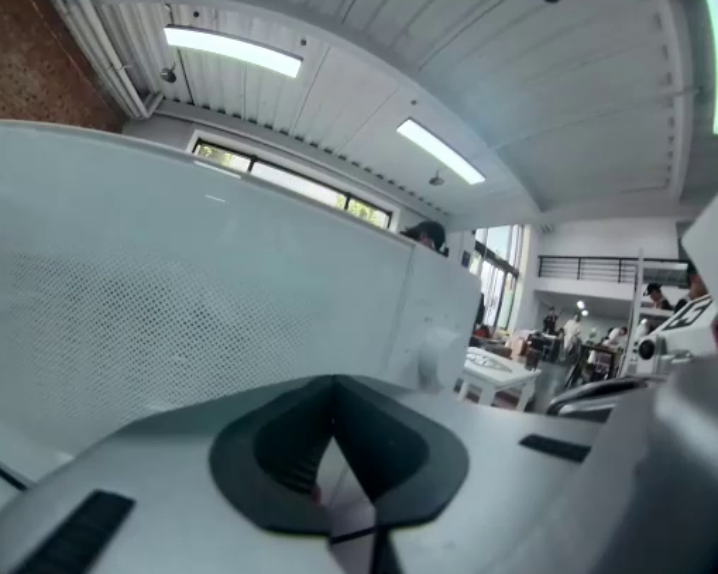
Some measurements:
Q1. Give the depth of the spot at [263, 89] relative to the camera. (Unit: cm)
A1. 160.5 cm.

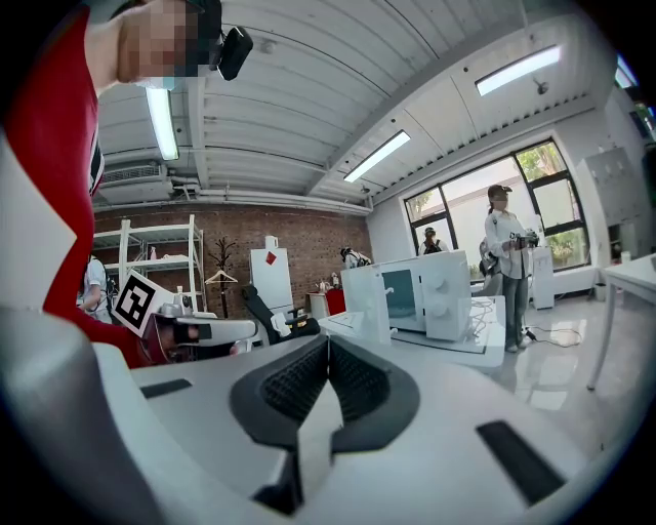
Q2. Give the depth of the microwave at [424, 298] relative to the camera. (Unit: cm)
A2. 38.2 cm.

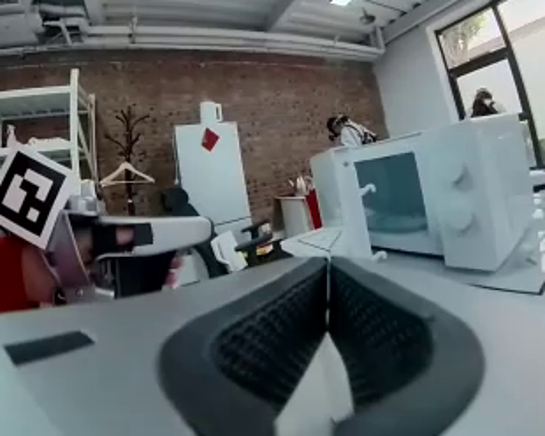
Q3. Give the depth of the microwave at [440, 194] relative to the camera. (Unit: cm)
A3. 36.8 cm.

